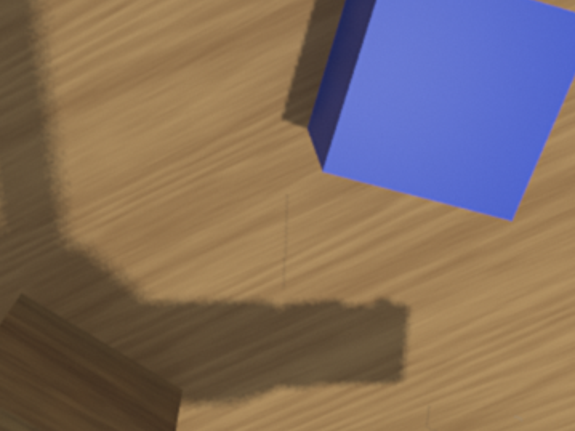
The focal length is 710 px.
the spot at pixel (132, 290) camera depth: 0.230 m
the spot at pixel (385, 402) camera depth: 0.248 m
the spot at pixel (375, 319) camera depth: 0.238 m
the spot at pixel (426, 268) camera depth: 0.232 m
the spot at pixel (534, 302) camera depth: 0.238 m
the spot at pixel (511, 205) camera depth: 0.176 m
